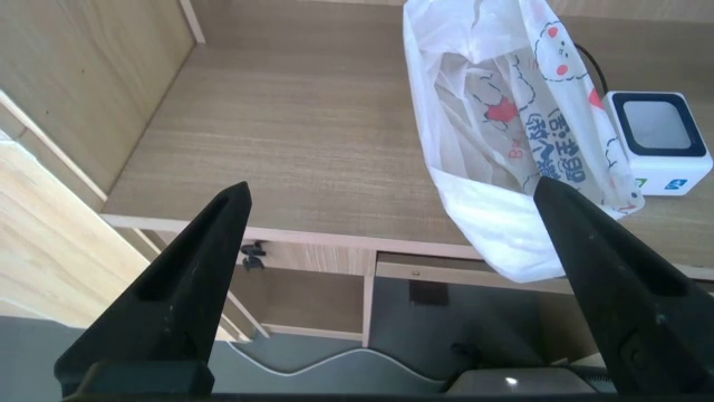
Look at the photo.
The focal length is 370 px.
Check which of the spot at pixel column 464, row 290 and the spot at pixel column 152, row 144 is farther from the camera.
a: the spot at pixel column 152, row 144 b: the spot at pixel column 464, row 290
Answer: b
Who's closer to the camera, the spot at pixel column 475, row 207 or the spot at pixel column 279, row 142?
a: the spot at pixel column 279, row 142 b: the spot at pixel column 475, row 207
Answer: b
please estimate depth for the bag at column 502, row 123
a: 481 millimeters b: 318 millimeters
Answer: a
How far away from the viewer does the spot at pixel column 45, row 56 sit?
a: 333 millimeters b: 653 millimeters
Answer: a
Tell me how far into the scene the spot at pixel column 502, row 161 sits, measured from the camera.
a: 440 millimeters b: 232 millimeters c: 123 millimeters
Answer: a
